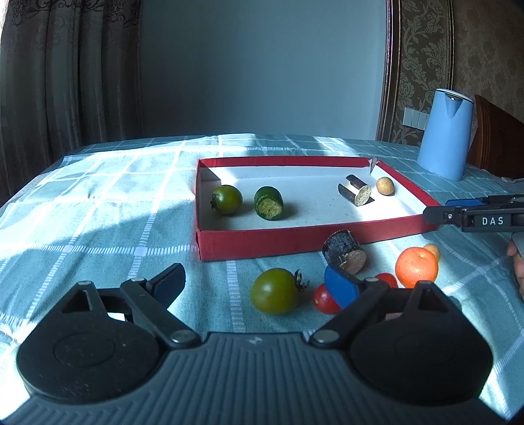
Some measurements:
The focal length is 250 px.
**Question:** 6 centimetres of clearance, enough for the green tomato at (226, 198)?
**Answer:** yes

**Question:** Which is further off, the light blue kettle or the green tomato at (226, 198)? Use a full sentence.
**Answer:** For the light blue kettle versus the green tomato at (226, 198), the deeper object is the light blue kettle.

